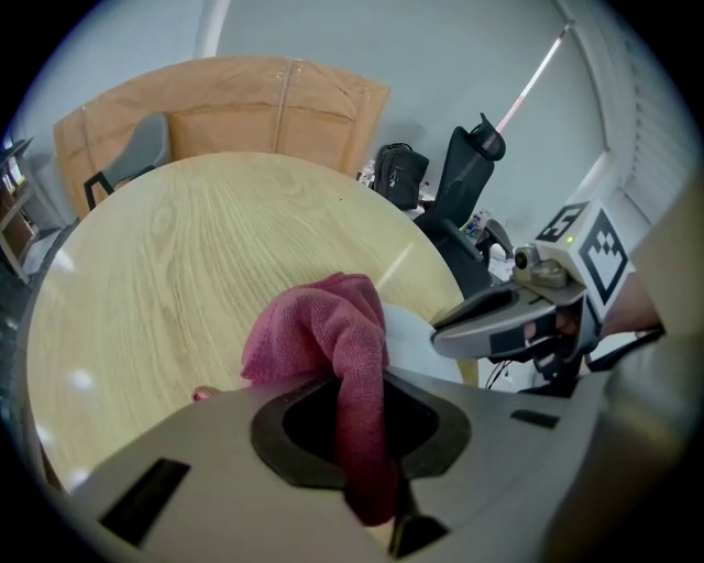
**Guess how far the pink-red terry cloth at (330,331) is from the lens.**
approx. 8.8 cm

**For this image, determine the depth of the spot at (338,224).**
approx. 22.0 cm

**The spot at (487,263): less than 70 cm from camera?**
no

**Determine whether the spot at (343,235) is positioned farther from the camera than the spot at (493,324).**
yes

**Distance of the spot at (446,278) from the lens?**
approx. 24.9 cm

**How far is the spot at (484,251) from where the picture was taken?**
approx. 95.1 cm

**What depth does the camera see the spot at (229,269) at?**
approx. 12.7 cm

